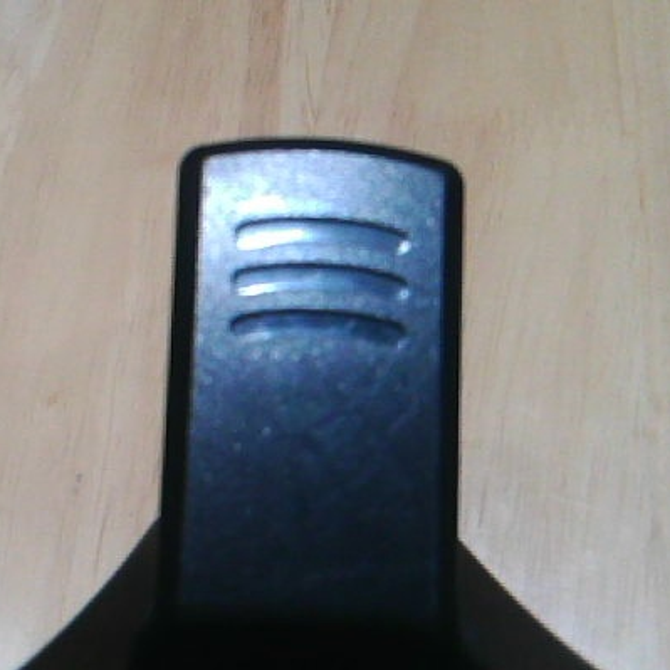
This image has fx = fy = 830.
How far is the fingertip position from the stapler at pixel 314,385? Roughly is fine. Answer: ~0.05 meters
